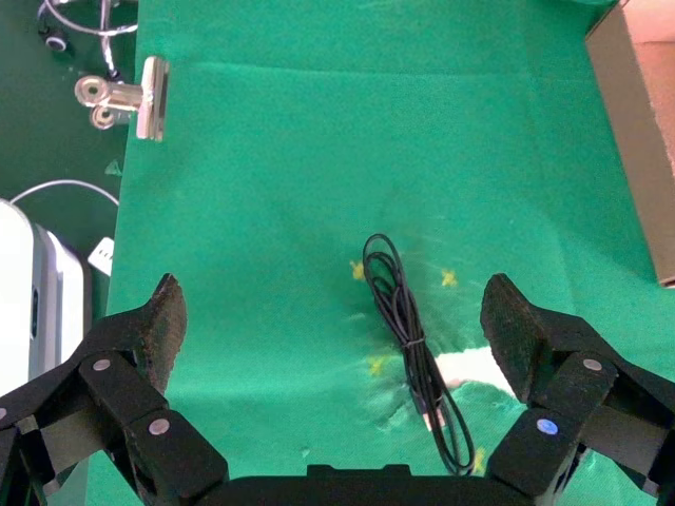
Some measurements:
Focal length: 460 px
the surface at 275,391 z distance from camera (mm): 303
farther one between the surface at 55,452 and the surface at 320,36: surface at 320,36
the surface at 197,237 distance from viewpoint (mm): 326
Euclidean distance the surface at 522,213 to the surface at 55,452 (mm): 356
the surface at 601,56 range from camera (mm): 418
